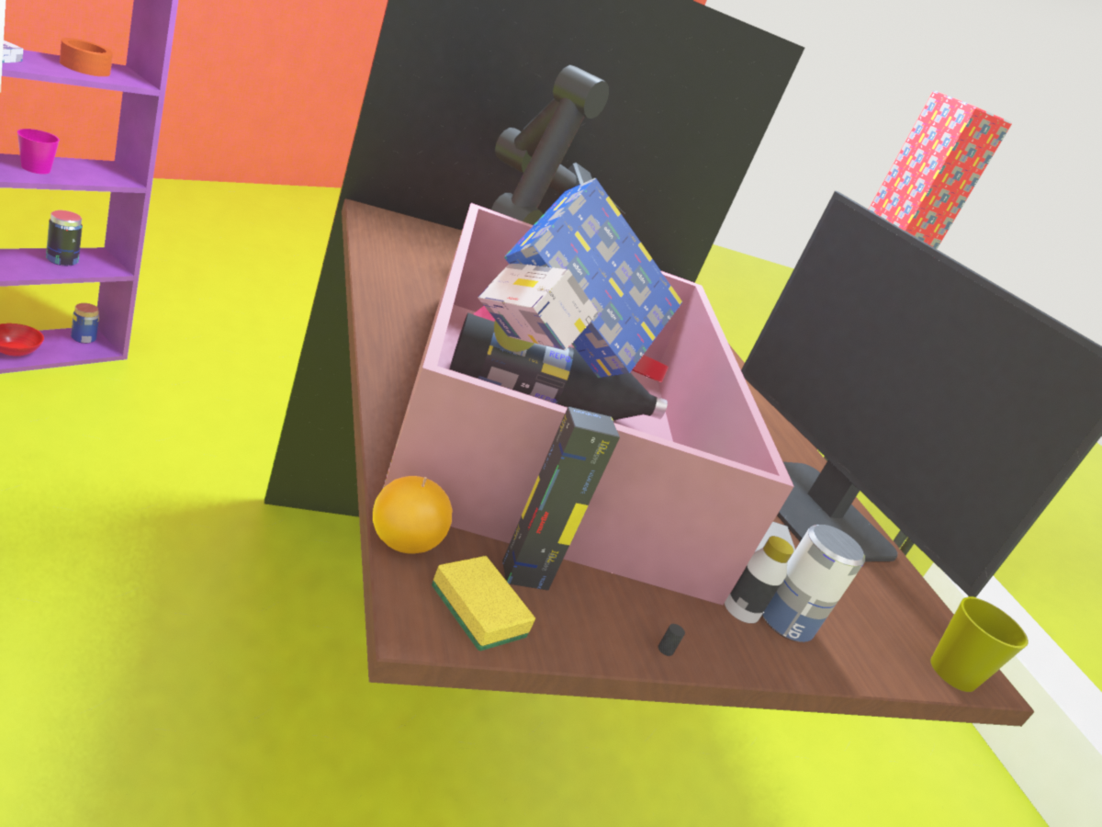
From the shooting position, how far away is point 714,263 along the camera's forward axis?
5.558 m

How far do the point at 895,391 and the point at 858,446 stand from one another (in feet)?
0.304

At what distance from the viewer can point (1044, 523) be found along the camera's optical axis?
12.162 ft

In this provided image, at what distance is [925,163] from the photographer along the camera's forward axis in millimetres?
2127

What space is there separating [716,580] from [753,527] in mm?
78

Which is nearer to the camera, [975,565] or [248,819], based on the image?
[975,565]

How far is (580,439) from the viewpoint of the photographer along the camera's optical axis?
2.569 feet

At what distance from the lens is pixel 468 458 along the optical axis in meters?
0.870

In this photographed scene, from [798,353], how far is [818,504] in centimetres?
22.8

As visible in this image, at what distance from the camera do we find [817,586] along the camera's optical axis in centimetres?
91.3

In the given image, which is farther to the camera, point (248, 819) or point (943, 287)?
point (248, 819)

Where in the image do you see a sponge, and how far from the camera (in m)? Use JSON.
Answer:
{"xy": [482, 603], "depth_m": 0.785}

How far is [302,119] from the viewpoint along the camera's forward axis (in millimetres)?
3813

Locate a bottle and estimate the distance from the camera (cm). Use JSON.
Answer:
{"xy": [759, 580], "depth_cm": 92.6}

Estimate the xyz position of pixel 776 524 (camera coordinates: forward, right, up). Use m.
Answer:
(1.159, 0.306, -0.150)

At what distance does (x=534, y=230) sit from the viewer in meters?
1.079

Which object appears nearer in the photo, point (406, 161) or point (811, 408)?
point (811, 408)

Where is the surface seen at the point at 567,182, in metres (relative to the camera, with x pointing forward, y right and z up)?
(1.568, 0.029, 0.424)

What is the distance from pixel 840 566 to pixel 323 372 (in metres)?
1.288
